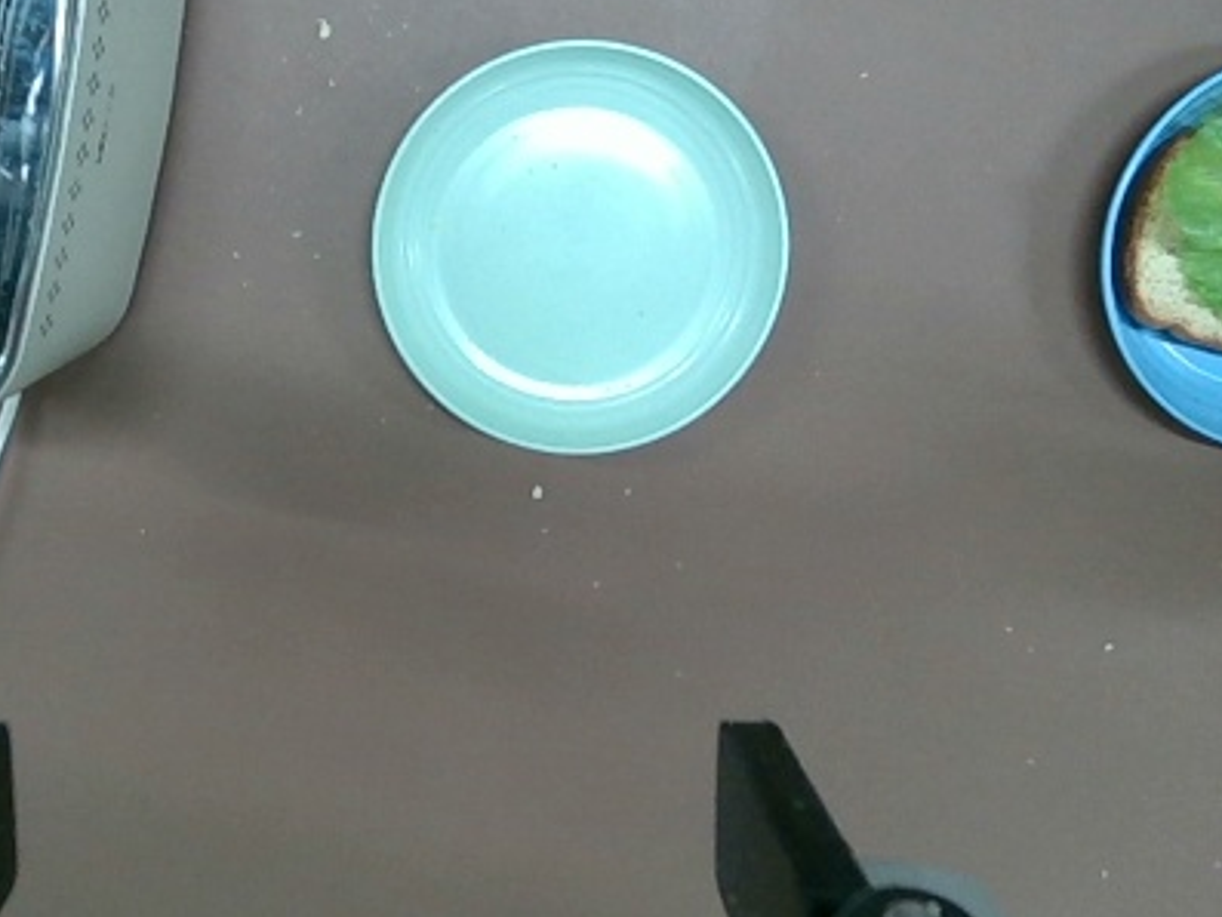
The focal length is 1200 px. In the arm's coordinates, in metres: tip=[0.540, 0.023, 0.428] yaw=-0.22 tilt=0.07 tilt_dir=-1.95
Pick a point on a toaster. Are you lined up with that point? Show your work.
Toaster: at (115, 69)
Where the gripper would land: (433, 288)
Error right in the image ≈ -0.118 m
Error up in the image ≈ 0.105 m
Image right, in the arm's axes = (cos(yaw), sin(yaw)) = (cos(-0.22), sin(-0.22)) = (0.976, -0.218)
Image up, in the arm's axes = (-sin(yaw), cos(yaw)) = (0.218, 0.976)
Move = error right × image right + error up × image up = -0.118 × (0.976, -0.218) + 0.105 × (0.218, 0.976) = (-0.092, 0.128) m
Goal = tip + move = (0.540, 0.023) + (-0.092, 0.128) = (0.448, 0.151) m
Length of the move = √((-0.092)² + 0.128²) = 0.158 m
Lined up (within 0.02 m)? 0.158 ≥ 0.02, so no
